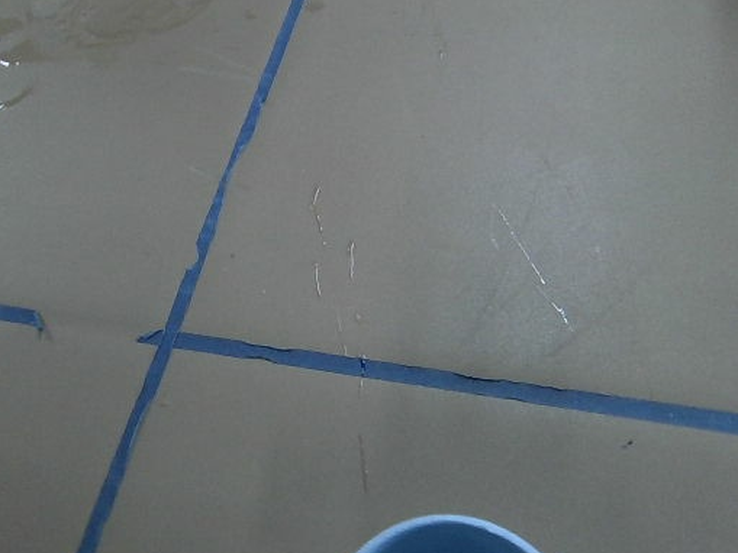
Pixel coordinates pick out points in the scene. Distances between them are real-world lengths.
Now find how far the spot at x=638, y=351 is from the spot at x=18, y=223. 37.7 cm
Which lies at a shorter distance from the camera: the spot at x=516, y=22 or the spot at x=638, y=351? the spot at x=638, y=351
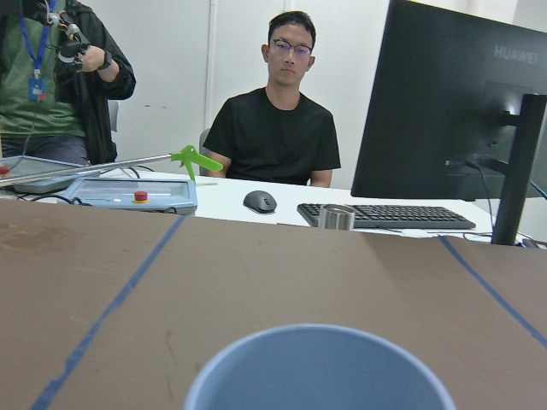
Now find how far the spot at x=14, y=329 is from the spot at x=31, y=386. 7.4 cm
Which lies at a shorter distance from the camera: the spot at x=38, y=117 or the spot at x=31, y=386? the spot at x=31, y=386
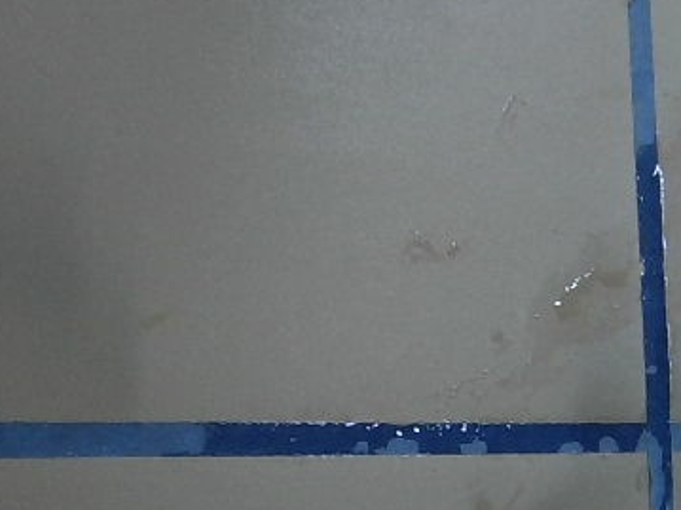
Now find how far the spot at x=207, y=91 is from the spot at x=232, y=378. 8.8 cm
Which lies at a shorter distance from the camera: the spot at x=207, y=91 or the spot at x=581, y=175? the spot at x=207, y=91
